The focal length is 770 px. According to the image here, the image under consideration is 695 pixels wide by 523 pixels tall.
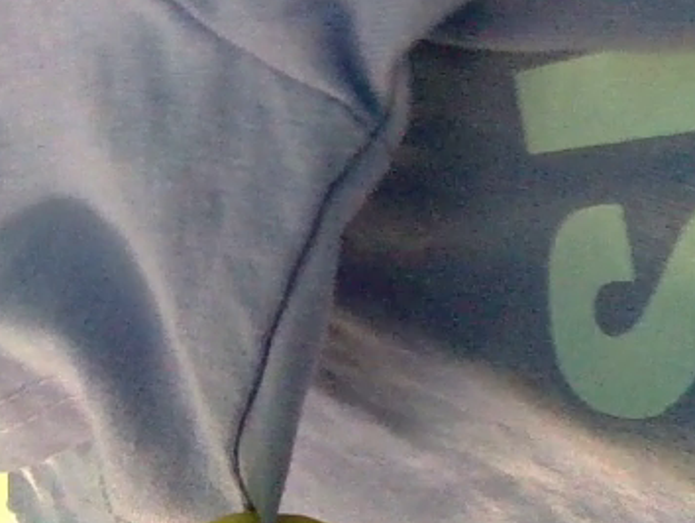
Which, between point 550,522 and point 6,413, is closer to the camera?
point 550,522

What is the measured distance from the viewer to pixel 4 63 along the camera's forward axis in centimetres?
12.5

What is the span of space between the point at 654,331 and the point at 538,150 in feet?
0.082

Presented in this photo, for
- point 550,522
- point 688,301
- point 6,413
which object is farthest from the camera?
point 6,413

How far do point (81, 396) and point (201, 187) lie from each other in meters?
0.045

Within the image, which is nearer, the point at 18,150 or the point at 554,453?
the point at 554,453

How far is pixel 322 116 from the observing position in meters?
0.104

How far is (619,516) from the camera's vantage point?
0.340 ft

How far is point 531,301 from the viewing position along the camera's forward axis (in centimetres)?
10.3

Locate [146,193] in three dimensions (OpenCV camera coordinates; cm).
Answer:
(-3.3, -1.1, 12.2)

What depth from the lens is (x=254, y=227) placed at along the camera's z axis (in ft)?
0.369

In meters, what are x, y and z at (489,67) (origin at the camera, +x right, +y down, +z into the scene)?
(0.017, -0.024, 0.097)

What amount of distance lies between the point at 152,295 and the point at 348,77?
51mm

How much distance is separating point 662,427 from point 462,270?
0.103 feet

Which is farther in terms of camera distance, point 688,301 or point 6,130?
point 6,130

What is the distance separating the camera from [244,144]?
11.1 cm

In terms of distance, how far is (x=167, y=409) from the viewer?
0.127 m

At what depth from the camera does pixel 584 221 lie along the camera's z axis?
9.5 centimetres

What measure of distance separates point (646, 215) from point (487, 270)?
0.89 inches

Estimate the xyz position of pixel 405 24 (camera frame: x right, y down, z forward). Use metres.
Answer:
(0.007, -0.028, 0.093)

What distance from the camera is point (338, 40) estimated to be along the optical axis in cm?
10.0

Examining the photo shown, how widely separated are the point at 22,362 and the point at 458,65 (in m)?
0.091

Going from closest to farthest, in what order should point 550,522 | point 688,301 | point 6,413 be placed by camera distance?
1. point 688,301
2. point 550,522
3. point 6,413
